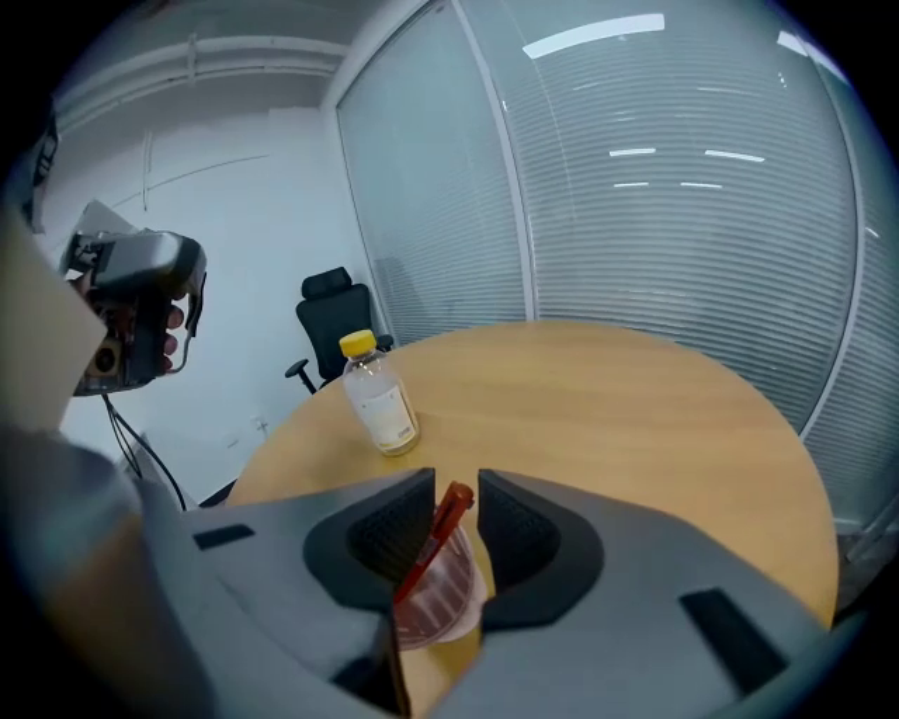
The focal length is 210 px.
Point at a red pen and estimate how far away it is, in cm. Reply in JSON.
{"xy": [447, 518], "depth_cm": 9.4}
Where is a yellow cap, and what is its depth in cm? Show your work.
Pixel: (358, 343)
Edge pixels: (340, 349), (374, 338)
Span in pixels = √((374 − 340)² + (349 − 338)²) = 36 px
Real span ≈ 4.1 cm
Distance from the camera = focal length × real span / span in pixels = 210 × 4.1 / 36 = 23.9 cm
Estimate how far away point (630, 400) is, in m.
0.287
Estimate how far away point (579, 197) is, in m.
0.495
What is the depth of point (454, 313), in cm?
105.9
